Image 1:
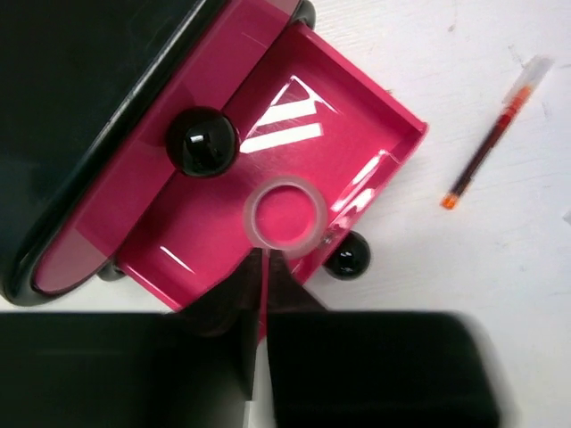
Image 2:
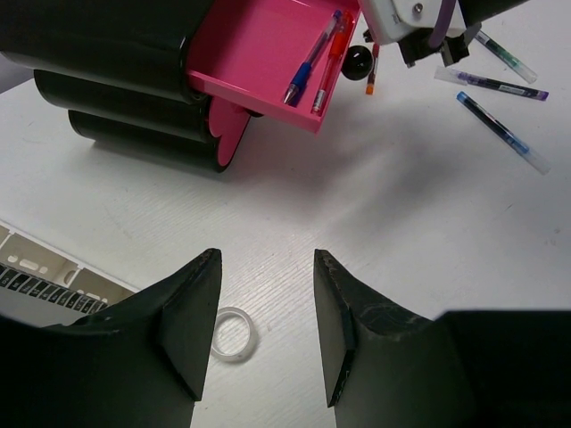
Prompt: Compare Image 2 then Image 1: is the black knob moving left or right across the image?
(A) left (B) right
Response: A

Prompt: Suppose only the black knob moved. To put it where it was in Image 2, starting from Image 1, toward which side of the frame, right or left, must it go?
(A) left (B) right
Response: B

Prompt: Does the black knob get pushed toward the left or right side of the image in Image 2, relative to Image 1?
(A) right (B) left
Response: A

